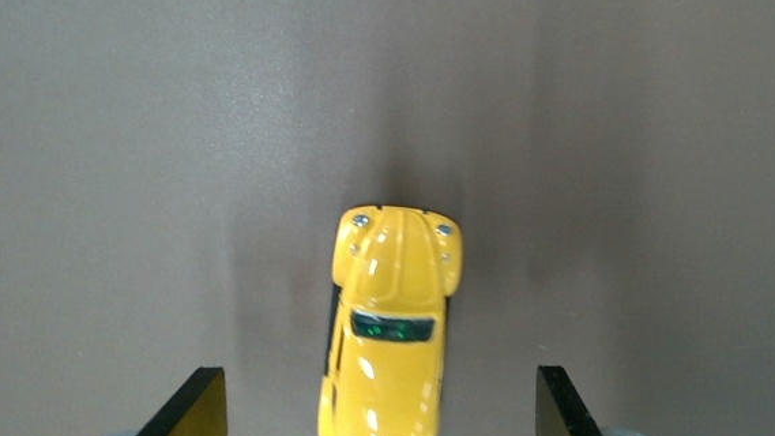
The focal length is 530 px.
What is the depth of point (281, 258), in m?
0.209
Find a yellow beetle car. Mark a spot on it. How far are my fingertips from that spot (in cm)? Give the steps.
Where the fingertips would meet: pixel (382, 377), depth ~ 16.4 cm
Yellow beetle car: pixel (398, 256), depth ~ 18.2 cm
Ahead = object depth - fingertip depth = 18.2 - 16.4 = 1.8 cm
Right of the fingertips ~ 0.4 cm
Down from the fingertips ~ -3.5 cm
Distance = sqrt(ahead**2 + right**2 + down**2) = sqrt(1.8**2 + 0.4**2 + (-3.5)**2) = 4.0 cm
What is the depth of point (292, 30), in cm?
19.9
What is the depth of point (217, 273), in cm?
20.7
